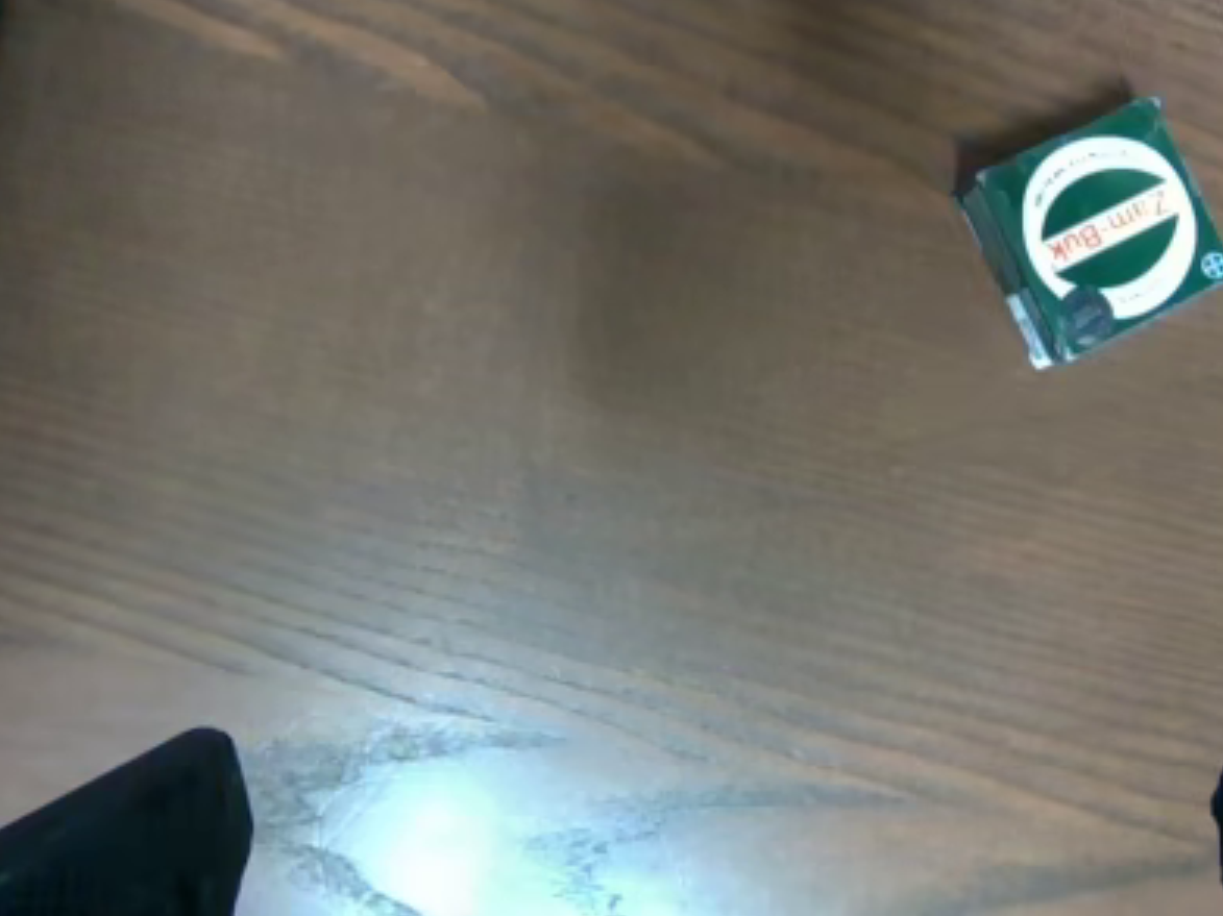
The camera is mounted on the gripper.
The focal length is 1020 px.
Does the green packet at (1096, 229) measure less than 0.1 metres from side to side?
Yes
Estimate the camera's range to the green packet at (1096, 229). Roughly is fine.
31 centimetres
